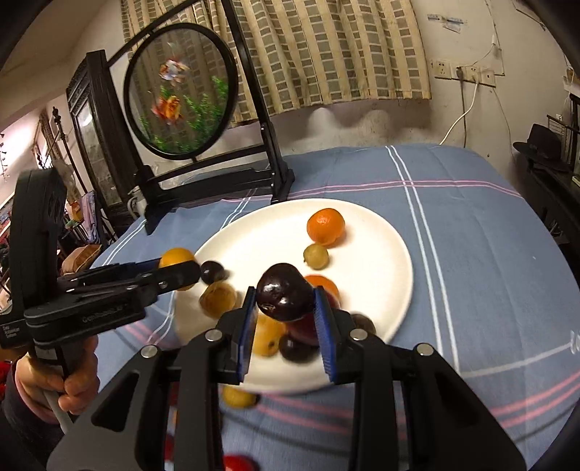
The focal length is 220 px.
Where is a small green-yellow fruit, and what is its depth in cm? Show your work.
Pixel: (316, 255)
Endpoints: (310, 244), (322, 269)
Apparent span = sqrt((322 - 310)^2 + (269 - 244)^2) = 28 px
True span: about 3.0 cm
Distance = focal length * true span / apparent span = 220 * 3.0 / 28 = 23.6 cm
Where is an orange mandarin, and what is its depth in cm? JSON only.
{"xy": [325, 226], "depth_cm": 25.0}
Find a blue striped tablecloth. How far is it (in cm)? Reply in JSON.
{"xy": [471, 224], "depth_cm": 21.2}
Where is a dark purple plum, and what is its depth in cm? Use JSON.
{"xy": [285, 292], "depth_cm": 11.2}
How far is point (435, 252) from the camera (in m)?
0.207
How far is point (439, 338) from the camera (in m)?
0.140
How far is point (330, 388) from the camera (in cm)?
14.3
